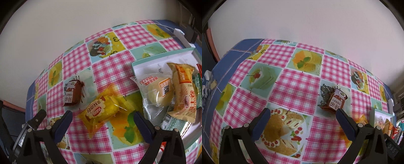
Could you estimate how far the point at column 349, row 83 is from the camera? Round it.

25cm

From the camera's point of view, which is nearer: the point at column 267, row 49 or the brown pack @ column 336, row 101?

the brown pack @ column 336, row 101

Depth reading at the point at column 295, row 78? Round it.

23cm

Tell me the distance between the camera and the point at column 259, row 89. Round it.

20cm

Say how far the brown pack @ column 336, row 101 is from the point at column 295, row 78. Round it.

13cm

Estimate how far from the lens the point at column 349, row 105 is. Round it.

21cm

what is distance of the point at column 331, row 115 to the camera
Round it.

19cm

